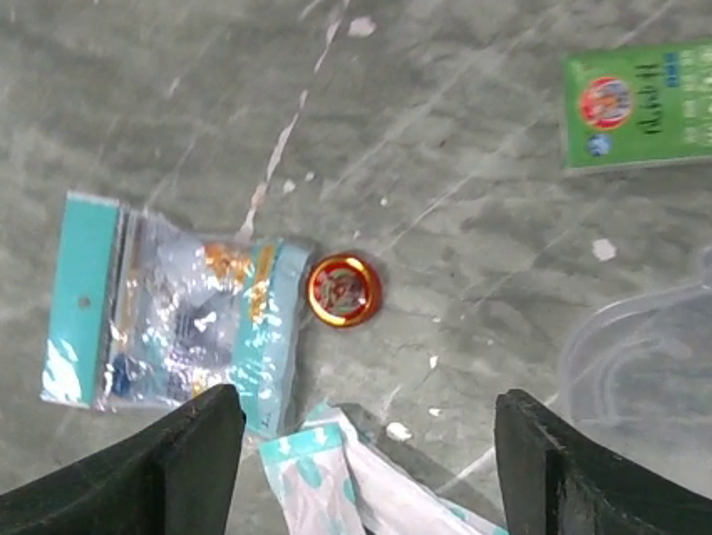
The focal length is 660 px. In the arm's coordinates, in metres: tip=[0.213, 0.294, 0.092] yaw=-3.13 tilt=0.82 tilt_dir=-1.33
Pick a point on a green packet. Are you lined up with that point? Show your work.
Green packet: pixel (699, 99)
Going straight down, the gripper lands at: (442, 348)
Error right in the picture ≈ 0.077 m
Error up in the picture ≈ 0.076 m
Picture right, in the arm's axes = (cos(yaw), sin(yaw)) = (cos(-3.13), sin(-3.13)) = (-1.000, -0.012)
Picture up, in the arm's axes = (-sin(yaw), cos(yaw)) = (0.012, -1.000)
Move = error right * picture right + error up * picture up = 0.077 * (-1.000, -0.012) + 0.076 * (0.012, -1.000) = (-0.076, -0.077) m
Target = tip + move = (0.213, 0.294) + (-0.076, -0.077) = (0.137, 0.217) m
Length of the move = sqrt((-0.076)^2 + (-0.077)^2) = 0.108 m
Lined up (within 0.02 m)? 0.108 >= 0.02, so no
